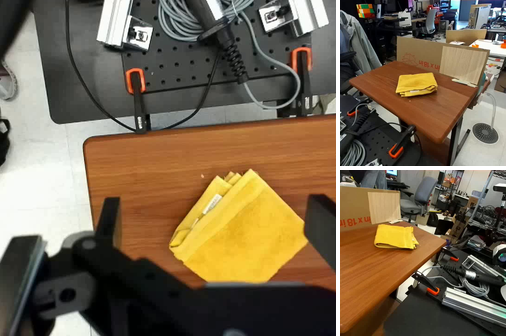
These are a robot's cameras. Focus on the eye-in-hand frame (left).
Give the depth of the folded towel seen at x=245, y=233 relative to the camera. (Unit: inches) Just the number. 22.5
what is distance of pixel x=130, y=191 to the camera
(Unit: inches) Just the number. 22.7
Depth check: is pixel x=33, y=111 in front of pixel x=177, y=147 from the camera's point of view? No
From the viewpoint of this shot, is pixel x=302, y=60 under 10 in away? No
